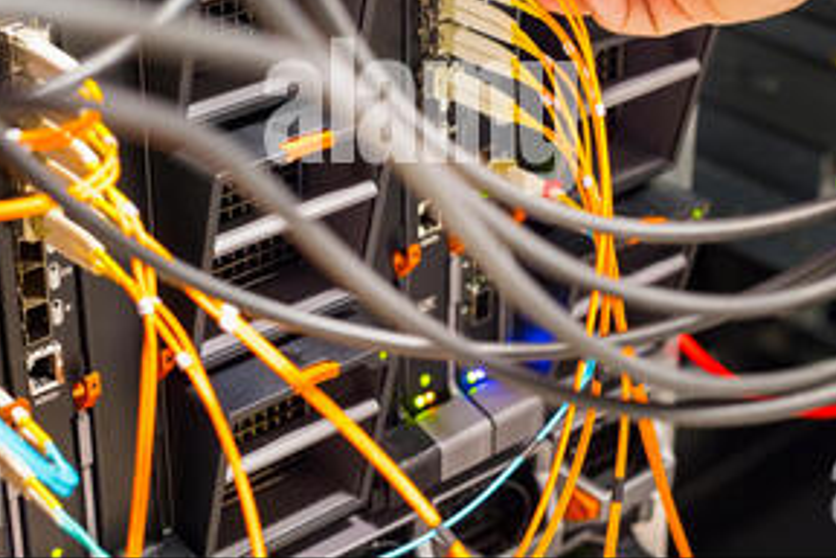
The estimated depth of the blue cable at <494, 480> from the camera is 106.5 cm.
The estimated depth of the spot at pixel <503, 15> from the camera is 95.9 cm.
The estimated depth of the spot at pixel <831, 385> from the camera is 76.7 cm.
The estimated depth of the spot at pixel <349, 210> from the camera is 97.3 cm.
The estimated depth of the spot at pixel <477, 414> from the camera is 104.0 cm.
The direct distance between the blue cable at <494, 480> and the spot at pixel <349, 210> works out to 16.5 cm.
